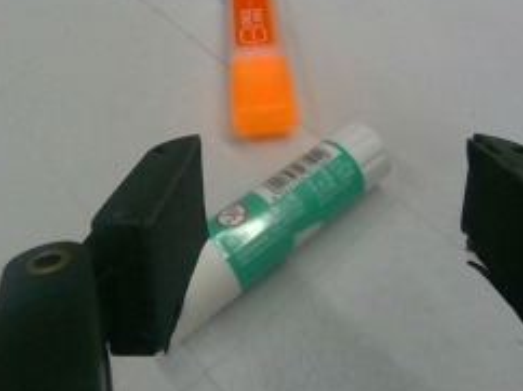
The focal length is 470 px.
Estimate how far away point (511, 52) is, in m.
0.238
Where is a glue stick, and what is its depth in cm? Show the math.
Pixel: (260, 227)
Opposite edges: (241, 197), (287, 254)
Span in the image = sqrt((287 - 241)^2 + (254 - 197)^2) = 73 px
Actual span: about 2.4 cm
Distance from the camera = focal length * actual span / span in the image = 470 * 2.4 / 73 = 15.5 cm
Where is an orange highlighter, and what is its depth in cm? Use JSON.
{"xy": [264, 106], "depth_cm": 18.9}
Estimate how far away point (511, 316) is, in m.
0.154
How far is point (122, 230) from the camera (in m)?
0.064
